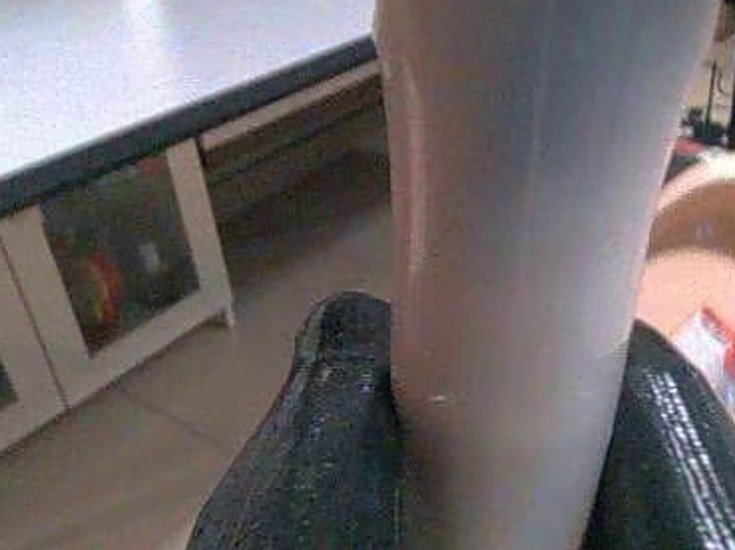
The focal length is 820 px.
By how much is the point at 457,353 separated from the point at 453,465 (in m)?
0.010

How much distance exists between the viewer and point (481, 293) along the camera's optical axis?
62 mm

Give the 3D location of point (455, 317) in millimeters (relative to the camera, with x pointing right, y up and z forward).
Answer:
(7, -3, 64)

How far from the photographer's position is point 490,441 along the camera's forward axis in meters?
0.068

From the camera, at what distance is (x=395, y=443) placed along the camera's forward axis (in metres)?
0.065

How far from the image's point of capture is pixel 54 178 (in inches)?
17.49

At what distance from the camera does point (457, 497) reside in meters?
0.070

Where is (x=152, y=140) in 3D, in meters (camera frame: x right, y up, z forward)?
(-0.125, 0.079, 0.483)

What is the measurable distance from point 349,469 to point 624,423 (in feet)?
0.091

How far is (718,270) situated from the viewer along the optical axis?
2.222ft

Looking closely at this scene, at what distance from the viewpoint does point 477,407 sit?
0.217ft

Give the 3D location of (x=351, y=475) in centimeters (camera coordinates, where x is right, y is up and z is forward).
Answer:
(-0.1, -1.5, 6.0)

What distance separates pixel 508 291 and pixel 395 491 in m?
0.017

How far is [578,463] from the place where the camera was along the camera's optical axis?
0.234ft

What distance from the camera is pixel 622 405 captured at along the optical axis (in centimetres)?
7.4
